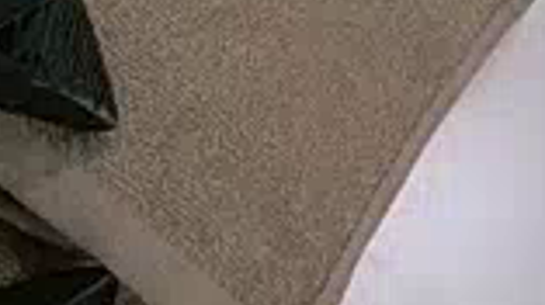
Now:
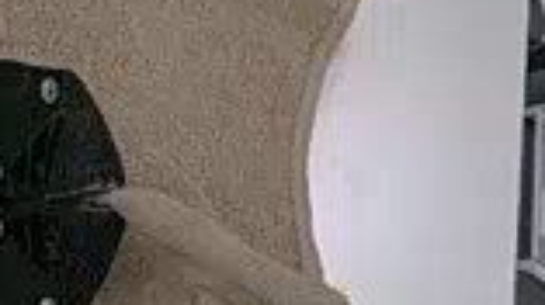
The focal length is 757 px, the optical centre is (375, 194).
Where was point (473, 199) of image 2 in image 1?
out of view
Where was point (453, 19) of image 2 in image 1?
out of view
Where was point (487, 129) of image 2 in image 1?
out of view
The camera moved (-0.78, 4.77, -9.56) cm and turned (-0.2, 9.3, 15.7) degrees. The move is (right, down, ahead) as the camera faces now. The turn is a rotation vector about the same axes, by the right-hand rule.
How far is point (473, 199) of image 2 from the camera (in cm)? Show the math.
Same point in image 1: out of view, so can't triangulate
Depth ~ 47.4 cm
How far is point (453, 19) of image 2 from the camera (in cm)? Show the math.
Same point in image 1: out of view, so can't triangulate
Depth ~ 52.2 cm
